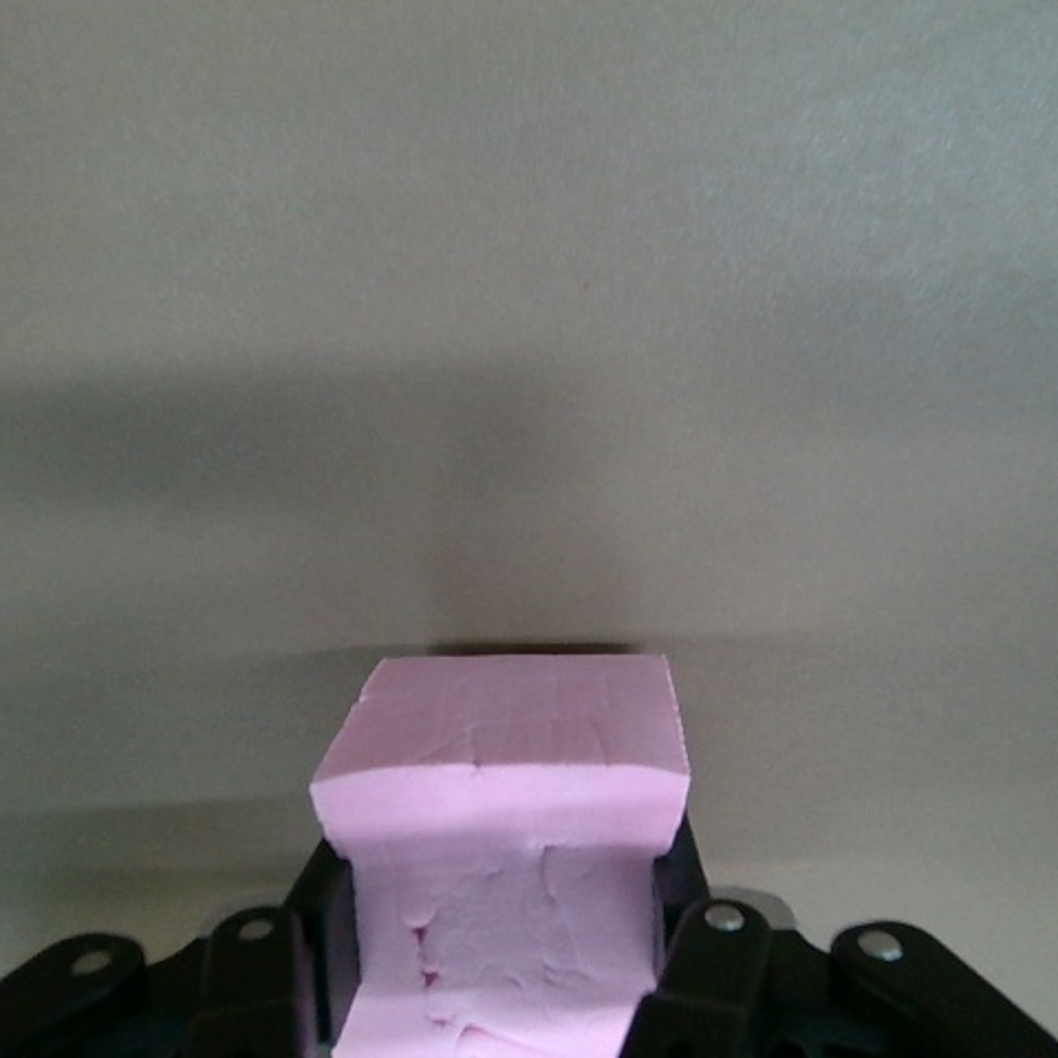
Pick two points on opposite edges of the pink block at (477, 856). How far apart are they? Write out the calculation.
Real size ~ 4.9 cm
Edges: (347, 856), (653, 856)
Size in the image = 653 - 347 = 306 px
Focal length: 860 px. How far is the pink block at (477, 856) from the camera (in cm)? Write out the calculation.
Distance from the camera = focal length * real size / size in the image = 860 * 4.9 / 306 = 13.8 cm
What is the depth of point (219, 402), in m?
0.19
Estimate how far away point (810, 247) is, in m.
0.18
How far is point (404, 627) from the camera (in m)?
0.20
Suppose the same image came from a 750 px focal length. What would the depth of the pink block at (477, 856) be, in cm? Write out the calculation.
Distance from the camera = focal length * real size / size in the image = 750 * 4.9 / 306 = 12.0 cm
